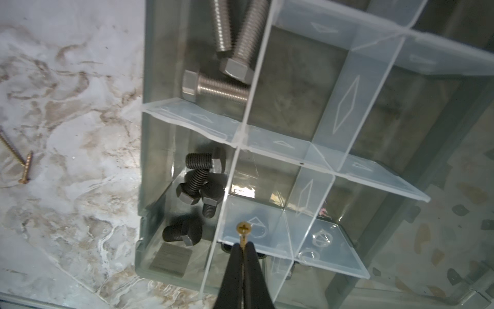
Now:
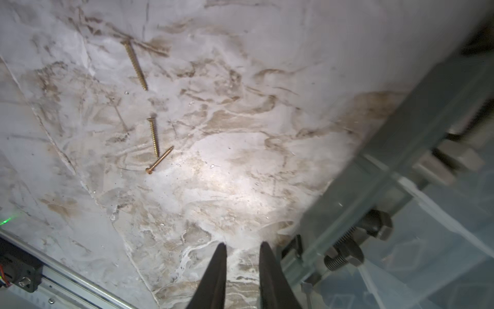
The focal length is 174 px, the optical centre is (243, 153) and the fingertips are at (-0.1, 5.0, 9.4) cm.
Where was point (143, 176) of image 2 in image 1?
[25, 188]
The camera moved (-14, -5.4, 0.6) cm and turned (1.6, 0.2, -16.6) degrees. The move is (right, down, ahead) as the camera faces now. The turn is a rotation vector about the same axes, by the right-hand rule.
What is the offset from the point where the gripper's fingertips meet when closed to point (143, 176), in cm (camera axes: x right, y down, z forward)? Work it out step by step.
In image 1: (25, 188)
Lens distortion: small
Without the rotation = (25, 188) rotated by (-1.6, -0.2, 16.6) degrees = (22, 129)
Disparity in x = 22 - 143 = -121 px
Pixels from centre = 22 - 243 = -221 px
Depth = (focal length · move right - pixels from centre · move ahead) / disparity = (174 · (-14) - (-221) · 0.6) / (-121) = (-2436 - (-132.6)) / (-121) = -2303.4 / (-121) = 19.0 cm
Right of the camera = (x - centre x) · depth / focal length = (143 - 243) · 19.0 / 174 = -10.9 cm
Down from the camera = (y - centre y) · depth / focal length = (176 - 153) · 19.0 / 174 = 2.5 cm
Offset = (right, down, depth) - fingertips = (-10.9, 2.5, 19.0) - (-0.1, 5.0, 9.4) = (-10.8, -2.5, 9.6) cm
Between the fingers? no
